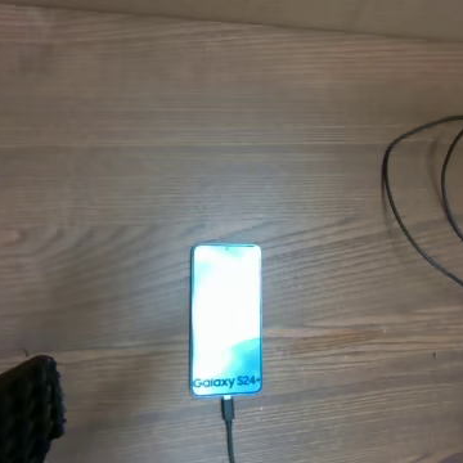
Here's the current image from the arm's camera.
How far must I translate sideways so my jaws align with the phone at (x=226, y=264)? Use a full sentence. Measured left/right from the fingertips, the phone at (x=226, y=264) sits 40 millimetres left.
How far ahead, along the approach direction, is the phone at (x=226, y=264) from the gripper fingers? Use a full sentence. Ignoring sideways offset, the phone at (x=226, y=264) is ahead of the fingertips along the approach axis by 324 millimetres.
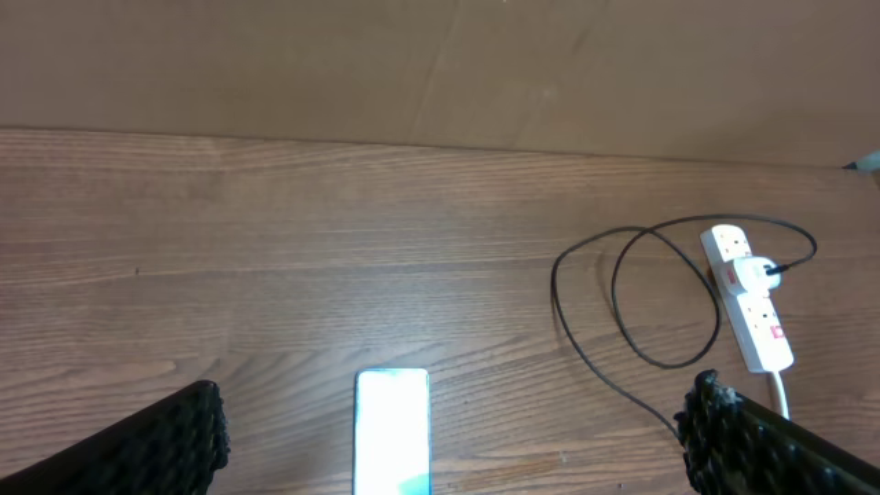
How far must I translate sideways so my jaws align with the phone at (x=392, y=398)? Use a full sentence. Measured left/right from the fingertips, the phone at (x=392, y=398) sits 50 millimetres left.
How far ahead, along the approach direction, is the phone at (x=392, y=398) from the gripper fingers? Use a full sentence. Ignoring sideways offset, the phone at (x=392, y=398) is ahead of the fingertips along the approach axis by 274 millimetres.
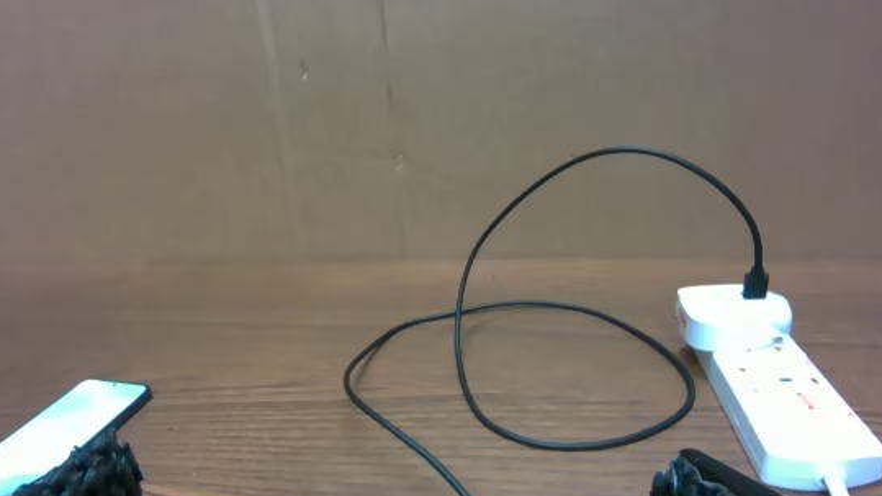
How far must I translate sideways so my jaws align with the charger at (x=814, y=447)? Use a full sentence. Measured left/right from the fingertips, the charger at (x=814, y=447) sits 225 millimetres right.
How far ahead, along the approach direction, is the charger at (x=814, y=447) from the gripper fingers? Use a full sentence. Ignoring sideways offset, the charger at (x=814, y=447) is ahead of the fingertips along the approach axis by 159 millimetres.
